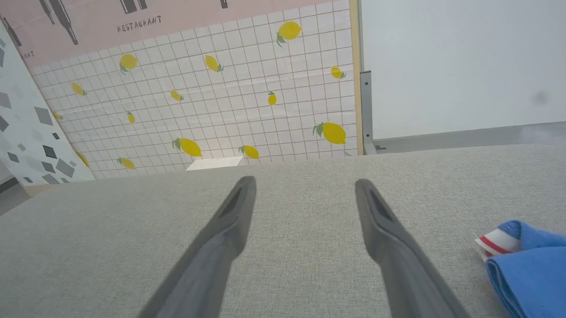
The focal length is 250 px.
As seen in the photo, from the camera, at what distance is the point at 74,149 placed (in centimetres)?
118.8

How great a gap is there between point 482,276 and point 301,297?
0.147m

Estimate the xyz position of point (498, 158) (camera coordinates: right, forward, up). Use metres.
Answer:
(0.307, 0.336, 0.001)

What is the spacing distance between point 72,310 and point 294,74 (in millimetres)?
777

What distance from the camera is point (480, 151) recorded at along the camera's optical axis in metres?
0.366

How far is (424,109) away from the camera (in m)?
0.981

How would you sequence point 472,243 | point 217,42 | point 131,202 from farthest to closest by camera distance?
1. point 217,42
2. point 131,202
3. point 472,243

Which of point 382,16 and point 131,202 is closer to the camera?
point 131,202

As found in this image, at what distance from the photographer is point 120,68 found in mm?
943

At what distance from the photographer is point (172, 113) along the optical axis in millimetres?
998

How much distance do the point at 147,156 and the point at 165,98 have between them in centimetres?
31.1

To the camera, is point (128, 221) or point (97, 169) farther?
point (97, 169)

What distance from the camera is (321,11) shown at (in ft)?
2.444

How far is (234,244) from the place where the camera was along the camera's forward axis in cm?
8.4

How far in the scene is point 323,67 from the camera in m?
0.816

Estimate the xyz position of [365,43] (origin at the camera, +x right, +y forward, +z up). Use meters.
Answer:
(0.304, 0.909, 0.423)

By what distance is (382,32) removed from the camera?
88.4 centimetres

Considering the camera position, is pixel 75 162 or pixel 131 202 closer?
pixel 131 202

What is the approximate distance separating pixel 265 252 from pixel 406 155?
271mm

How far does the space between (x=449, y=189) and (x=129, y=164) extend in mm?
1257

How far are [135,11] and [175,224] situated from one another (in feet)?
2.730

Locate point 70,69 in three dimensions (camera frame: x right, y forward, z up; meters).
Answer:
(-0.815, 0.983, 0.343)

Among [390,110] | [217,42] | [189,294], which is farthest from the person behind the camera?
[390,110]
